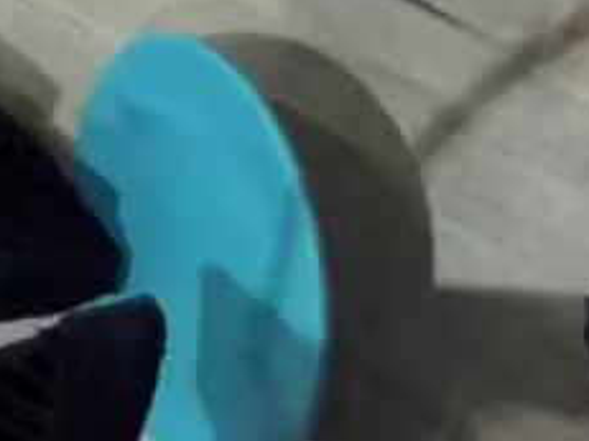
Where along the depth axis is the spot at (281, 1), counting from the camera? Looks like 24.7 centimeters.
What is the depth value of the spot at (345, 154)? 24.6 centimeters.
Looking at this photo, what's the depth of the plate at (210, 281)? Depth: 23.6 centimeters.
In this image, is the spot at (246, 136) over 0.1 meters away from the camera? yes
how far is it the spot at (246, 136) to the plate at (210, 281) I'd say 4.3 centimeters.
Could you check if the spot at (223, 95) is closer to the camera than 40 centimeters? yes
